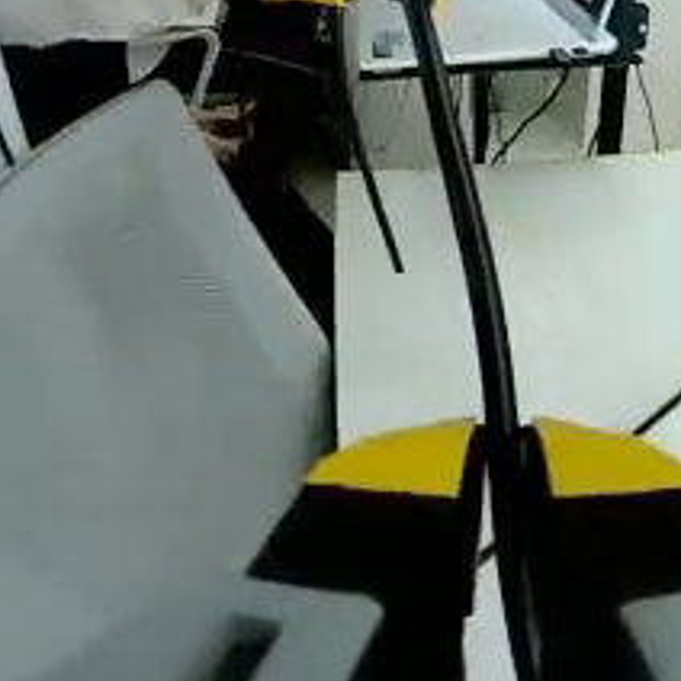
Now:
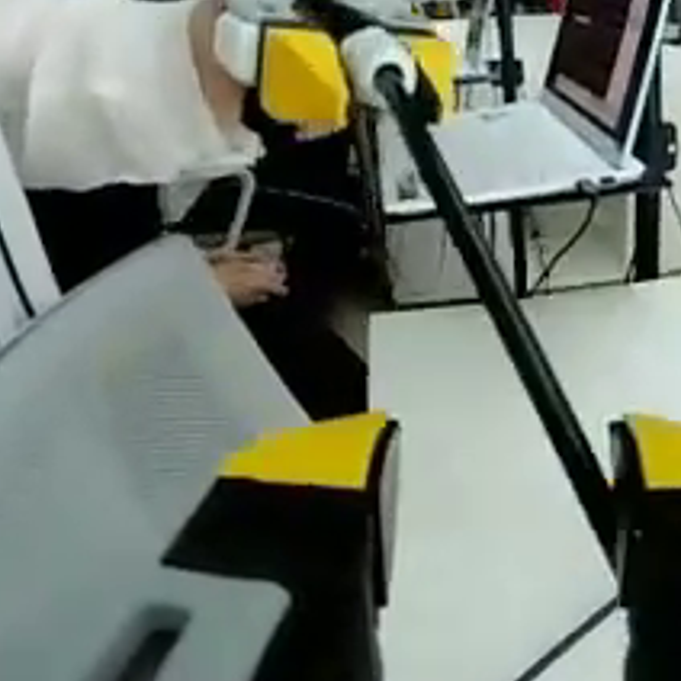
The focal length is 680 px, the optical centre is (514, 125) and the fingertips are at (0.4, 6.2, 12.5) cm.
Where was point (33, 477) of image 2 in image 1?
[12, 327]
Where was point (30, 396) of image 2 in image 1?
[10, 251]
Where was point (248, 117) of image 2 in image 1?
out of view
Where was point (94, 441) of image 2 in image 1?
[72, 295]
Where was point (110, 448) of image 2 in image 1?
[88, 301]
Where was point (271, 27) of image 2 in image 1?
out of view
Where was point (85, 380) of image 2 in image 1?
[62, 231]
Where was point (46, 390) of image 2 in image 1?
[25, 244]
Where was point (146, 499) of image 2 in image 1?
[121, 354]
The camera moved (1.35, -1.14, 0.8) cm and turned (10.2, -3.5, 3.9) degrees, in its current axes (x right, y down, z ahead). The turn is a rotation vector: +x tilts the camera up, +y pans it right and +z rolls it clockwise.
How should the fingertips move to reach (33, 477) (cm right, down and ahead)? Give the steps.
In image 1: (12, 327)
Lens distortion: too large to triangulate
Estimated depth ≈ 20.7 cm
Right of the camera ≈ -20.5 cm
Down from the camera ≈ 15.0 cm
From the fingertips = (right, down, depth) − fingertips = (-20.5, 15.0, 20.7) − (0.4, 6.2, 12.5) = (-20.9, 8.8, 8.2) cm
Is that point where the fingertips would close? no
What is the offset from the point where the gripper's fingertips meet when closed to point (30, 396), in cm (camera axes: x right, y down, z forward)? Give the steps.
In image 1: (10, 251)
Lens distortion: too large to triangulate
Estimated depth ≈ 22.8 cm
Right of the camera ≈ -21.5 cm
Down from the camera ≈ 12.1 cm
From the fingertips = (right, down, depth) − fingertips = (-21.5, 12.1, 22.8) − (0.4, 6.2, 12.5) = (-21.9, 5.9, 10.3) cm
Is that point where the fingertips would close? no
